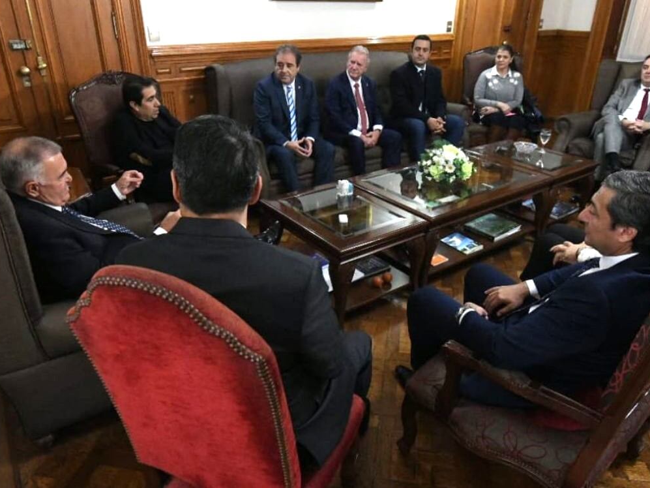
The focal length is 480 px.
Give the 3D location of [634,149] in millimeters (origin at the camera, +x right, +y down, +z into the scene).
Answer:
(2299, -699, 3527)

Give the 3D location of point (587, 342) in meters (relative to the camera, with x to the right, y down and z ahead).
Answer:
(0.63, 0.24, 1.15)

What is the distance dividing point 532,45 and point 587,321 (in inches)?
195

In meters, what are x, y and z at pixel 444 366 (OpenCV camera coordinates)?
(0.37, 0.37, 1.47)

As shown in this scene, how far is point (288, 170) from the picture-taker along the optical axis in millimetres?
3082

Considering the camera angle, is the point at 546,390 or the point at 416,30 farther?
the point at 416,30

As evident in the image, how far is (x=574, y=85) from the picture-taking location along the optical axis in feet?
17.9

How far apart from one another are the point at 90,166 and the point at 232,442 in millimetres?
2366

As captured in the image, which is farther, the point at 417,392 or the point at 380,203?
the point at 380,203

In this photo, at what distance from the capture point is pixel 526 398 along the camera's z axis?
1163 mm

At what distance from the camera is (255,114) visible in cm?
334

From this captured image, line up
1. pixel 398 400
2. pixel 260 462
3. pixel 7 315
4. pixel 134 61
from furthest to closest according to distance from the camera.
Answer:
pixel 134 61 > pixel 398 400 > pixel 7 315 > pixel 260 462

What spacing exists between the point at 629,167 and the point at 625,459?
253 cm

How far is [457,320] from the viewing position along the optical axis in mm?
1393

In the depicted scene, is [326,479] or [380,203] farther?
[380,203]

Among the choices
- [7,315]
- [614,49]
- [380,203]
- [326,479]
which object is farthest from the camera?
[614,49]

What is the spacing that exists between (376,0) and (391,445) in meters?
3.68

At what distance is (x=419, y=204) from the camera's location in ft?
7.87

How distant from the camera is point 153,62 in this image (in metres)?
3.28

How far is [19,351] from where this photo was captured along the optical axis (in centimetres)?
144

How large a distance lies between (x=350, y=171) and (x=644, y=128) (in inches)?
84.7

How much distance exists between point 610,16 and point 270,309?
17.9 ft

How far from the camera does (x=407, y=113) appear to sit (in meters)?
3.88
